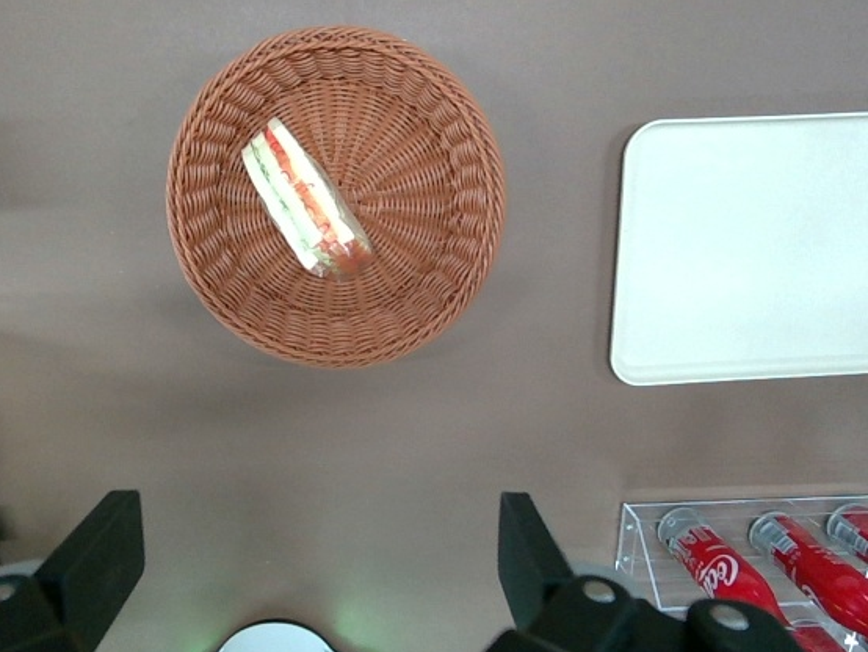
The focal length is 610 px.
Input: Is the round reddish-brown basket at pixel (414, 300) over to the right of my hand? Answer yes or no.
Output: Yes
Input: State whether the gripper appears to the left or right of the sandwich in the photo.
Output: Right
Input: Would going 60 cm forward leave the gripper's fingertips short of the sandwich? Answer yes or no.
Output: No
